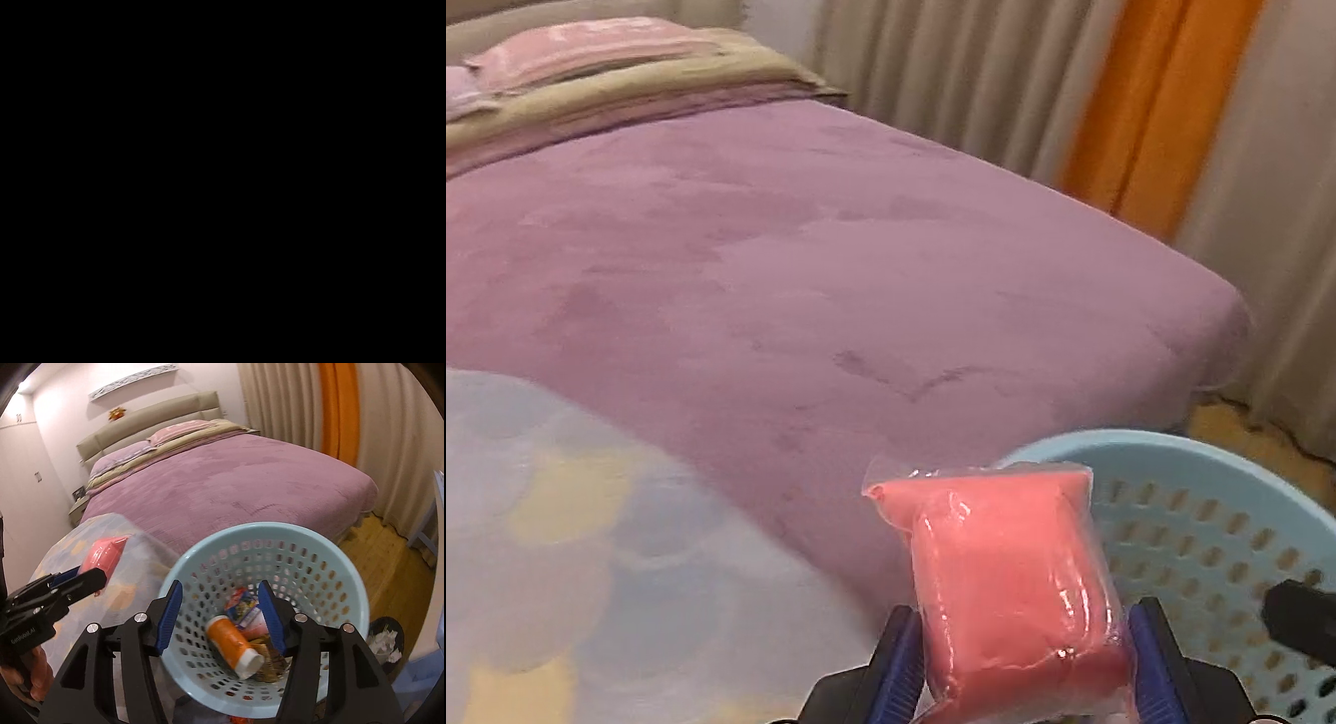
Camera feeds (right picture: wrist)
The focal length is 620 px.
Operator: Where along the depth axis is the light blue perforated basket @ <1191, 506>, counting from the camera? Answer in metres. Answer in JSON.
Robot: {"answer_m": 0.33}
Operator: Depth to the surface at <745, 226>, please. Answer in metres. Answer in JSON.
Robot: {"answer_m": 0.90}
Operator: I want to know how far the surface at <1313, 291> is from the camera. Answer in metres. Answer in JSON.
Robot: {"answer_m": 1.38}
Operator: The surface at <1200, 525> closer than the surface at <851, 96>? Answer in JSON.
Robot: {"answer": true}
